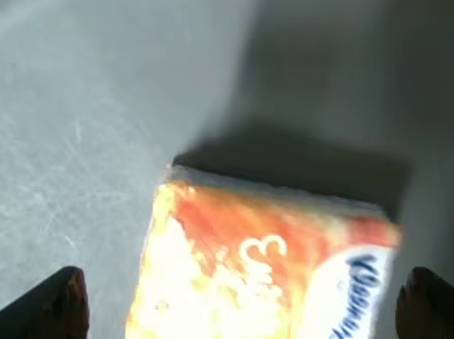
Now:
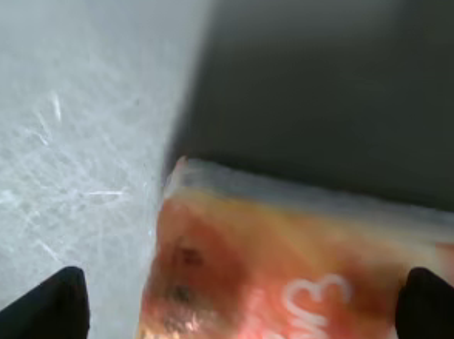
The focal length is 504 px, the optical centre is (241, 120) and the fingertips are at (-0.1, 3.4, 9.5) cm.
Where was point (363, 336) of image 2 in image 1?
[296, 279]
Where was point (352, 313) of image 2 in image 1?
[288, 262]
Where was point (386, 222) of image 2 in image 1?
[312, 203]
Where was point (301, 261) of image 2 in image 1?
[252, 227]
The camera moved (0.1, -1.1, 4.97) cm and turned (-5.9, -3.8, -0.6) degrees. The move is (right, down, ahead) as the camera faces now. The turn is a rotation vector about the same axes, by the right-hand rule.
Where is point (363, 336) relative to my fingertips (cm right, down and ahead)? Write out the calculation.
Match in image 1: (296, 279)
Lens distortion: small
Corrected for the turn = (296, 279) rotated by (5.9, 3.8, 0.6) degrees = (327, 225)
Shift in y = 225 - 336 = -111 px
Pixels from centre = 225 - 120 = 105 px
Depth = (focal length * move down - pixels from centre * move ahead) / shift = (504 * (-1.1) - 105 * 4.97) / (-111) = (-554.4 - 521.85) / (-111) = -1076.25 / (-111) = 9.7 cm
Right of the camera = (x - centre x) * depth / focal length = (363 - 241) * 9.7 / 504 = 2.3 cm
Down from the camera = (y - centre y) * depth / focal length = (336 - 120) * 9.7 / 504 = 4.2 cm
Offset = (right, down, depth) - fingertips = (2.3, 4.2, 9.7) - (-0.1, 3.4, 9.5) = (2.4, 0.8, 0.2) cm
Between the fingers? maybe
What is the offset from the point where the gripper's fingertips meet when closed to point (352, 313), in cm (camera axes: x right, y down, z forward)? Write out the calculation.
Match in image 1: (288, 262)
Lens distortion: small
Corrected for the turn = (288, 262) rotated by (5.9, 3.8, 0.6) degrees = (319, 209)
Shift in y = 209 - 313 = -104 px
Pixels from centre = 209 - 120 = 89 px
Depth = (focal length * move down - pixels from centre * move ahead) / shift = (504 * (-1.1) - 89 * 4.97) / (-104) = (-554.4 - 442.33) / (-104) = -996.73 / (-104) = 9.6 cm
Right of the camera = (x - centre x) * depth / focal length = (352 - 241) * 9.6 / 504 = 2.1 cm
Down from the camera = (y - centre y) * depth / focal length = (313 - 120) * 9.6 / 504 = 3.7 cm
Offset = (right, down, depth) - fingertips = (2.1, 3.7, 9.6) - (-0.1, 3.4, 9.5) = (2.2, 0.3, 0.1) cm
Between the fingers? maybe
